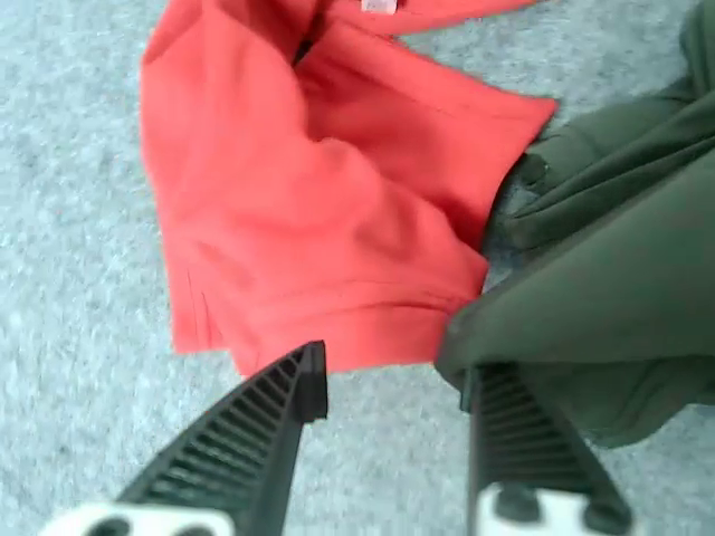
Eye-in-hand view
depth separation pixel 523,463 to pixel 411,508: 12.8 centimetres
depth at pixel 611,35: 19.6 centimetres
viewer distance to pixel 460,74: 20.9 centimetres
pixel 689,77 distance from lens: 18.7 centimetres
